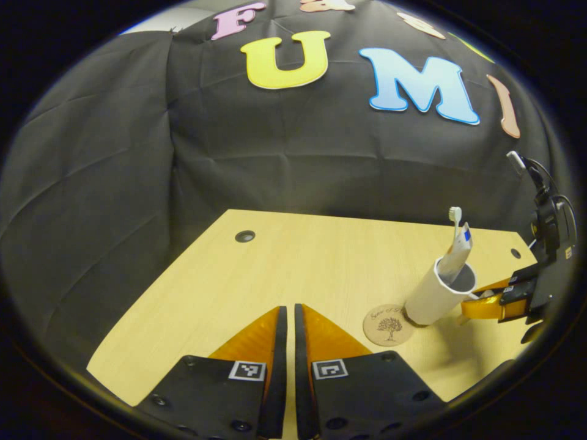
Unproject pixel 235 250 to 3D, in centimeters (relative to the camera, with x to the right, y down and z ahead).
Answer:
(-13.5, 8.0, 43.0)

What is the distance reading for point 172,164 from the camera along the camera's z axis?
77.8 centimetres

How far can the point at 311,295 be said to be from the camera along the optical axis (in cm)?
30.8

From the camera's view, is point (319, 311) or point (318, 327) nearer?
point (318, 327)

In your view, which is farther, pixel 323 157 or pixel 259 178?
pixel 259 178

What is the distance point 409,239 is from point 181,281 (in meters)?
0.541

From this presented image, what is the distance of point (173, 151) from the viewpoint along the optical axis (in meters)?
0.769

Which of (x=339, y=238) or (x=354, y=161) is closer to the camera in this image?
(x=339, y=238)

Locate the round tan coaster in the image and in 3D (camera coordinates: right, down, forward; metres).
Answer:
(387, 326), at (0.147, 0.183, 0.230)

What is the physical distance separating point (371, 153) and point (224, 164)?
58.1cm

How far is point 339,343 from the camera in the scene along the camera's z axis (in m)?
0.085

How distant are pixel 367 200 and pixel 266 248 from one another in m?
0.410

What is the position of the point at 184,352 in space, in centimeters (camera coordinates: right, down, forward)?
(-16.1, 22.8, 19.0)

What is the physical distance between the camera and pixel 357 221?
0.521 meters

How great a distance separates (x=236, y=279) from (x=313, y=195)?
1.512 ft

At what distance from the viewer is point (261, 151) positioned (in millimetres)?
688

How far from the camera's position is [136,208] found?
0.629 metres

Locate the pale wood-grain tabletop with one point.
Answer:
(310, 263)

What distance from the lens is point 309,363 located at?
6.8 centimetres
